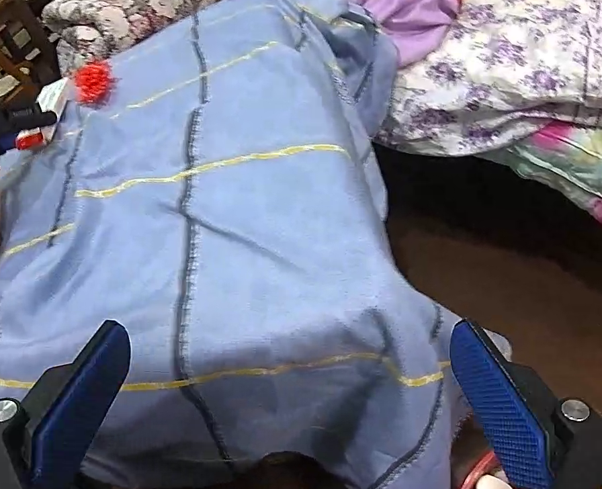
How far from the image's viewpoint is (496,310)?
665 mm

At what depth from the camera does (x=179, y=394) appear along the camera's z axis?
215 mm

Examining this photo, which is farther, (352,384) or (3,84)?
(3,84)

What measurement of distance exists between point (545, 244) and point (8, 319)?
81.9 centimetres

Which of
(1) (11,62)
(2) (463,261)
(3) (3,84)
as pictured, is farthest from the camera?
(3) (3,84)

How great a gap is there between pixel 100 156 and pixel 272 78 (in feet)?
0.56

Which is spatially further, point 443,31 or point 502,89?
point 443,31

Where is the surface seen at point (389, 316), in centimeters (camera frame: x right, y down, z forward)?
(4.3, 3.6, 19.9)

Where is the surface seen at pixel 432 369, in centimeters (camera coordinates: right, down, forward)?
(7.4, 7.1, 21.8)

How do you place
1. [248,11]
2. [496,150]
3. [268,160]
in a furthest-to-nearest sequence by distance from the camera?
1. [496,150]
2. [248,11]
3. [268,160]

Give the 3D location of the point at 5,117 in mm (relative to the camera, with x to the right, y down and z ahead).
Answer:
(-270, -110, 295)

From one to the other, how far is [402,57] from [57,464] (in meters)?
0.62

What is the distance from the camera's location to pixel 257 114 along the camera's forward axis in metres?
0.30

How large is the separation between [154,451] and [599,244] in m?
0.80

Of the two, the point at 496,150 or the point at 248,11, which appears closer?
the point at 248,11

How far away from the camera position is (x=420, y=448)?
240mm

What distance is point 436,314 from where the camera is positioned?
9.04 inches

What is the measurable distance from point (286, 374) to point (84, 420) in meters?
0.15

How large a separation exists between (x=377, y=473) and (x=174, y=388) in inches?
6.48

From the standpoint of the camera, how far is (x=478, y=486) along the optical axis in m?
0.42

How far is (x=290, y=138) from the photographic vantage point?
0.903 feet

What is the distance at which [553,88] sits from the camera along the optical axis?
1.392 feet

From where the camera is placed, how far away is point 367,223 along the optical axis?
225 millimetres
